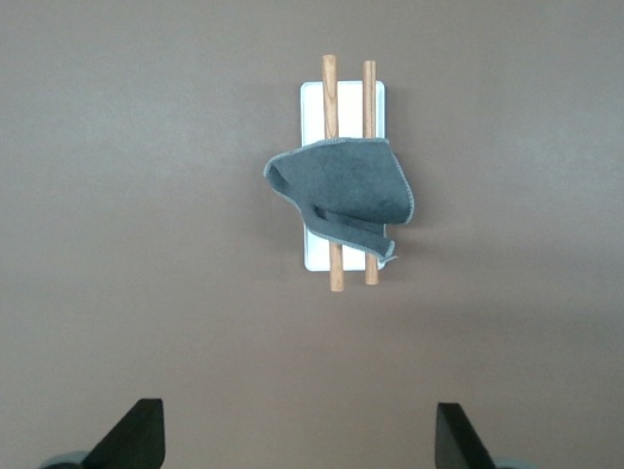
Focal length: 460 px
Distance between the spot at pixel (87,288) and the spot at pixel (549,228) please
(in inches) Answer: Roughly 24.6 inches.
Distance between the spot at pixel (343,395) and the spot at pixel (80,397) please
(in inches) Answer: Roughly 14.5 inches.
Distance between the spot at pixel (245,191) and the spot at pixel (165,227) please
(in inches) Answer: Roughly 4.6 inches.
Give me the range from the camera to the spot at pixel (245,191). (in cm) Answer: Depth: 61.1 centimeters.
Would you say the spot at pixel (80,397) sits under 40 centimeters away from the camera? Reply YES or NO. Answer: NO
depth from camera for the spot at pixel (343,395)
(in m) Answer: 0.634 meters.
